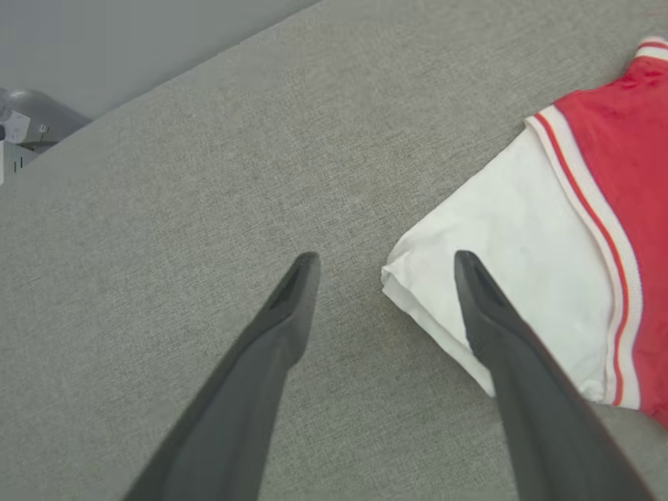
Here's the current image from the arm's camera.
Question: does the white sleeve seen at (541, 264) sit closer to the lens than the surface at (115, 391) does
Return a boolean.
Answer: true

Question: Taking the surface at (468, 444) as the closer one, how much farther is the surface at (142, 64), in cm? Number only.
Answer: 30.3

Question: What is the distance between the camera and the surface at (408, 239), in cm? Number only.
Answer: 18.3

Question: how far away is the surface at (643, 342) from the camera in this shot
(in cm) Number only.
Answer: 15.0

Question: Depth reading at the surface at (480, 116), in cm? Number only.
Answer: 19.1

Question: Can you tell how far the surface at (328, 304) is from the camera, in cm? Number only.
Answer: 19.5

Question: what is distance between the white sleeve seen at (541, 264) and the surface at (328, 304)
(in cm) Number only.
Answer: 11.7

